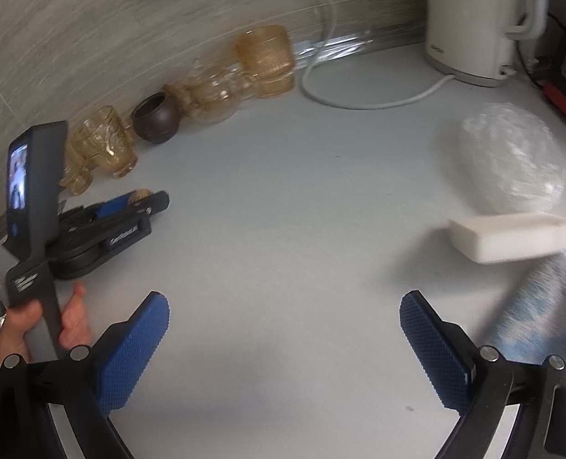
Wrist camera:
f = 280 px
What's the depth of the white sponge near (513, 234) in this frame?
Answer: Approximately 13.4 cm.
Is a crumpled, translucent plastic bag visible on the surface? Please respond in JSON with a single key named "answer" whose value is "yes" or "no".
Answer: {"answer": "yes"}
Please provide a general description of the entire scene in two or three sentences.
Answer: A pale countertop is seen from above, with amber glassware and a small dark brown cup lined up along the wall at the back. A white electric kettle, a clear plastic bag, a white block-shaped object and a blue patterned cloth are on the right. At the left, a hand holds a black gripper device, while the jaws of another gripper with blue pads appear along the lower edge.
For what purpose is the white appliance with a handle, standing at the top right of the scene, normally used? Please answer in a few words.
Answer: Boiling water
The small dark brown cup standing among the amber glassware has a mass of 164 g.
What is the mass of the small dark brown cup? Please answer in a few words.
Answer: 164 g
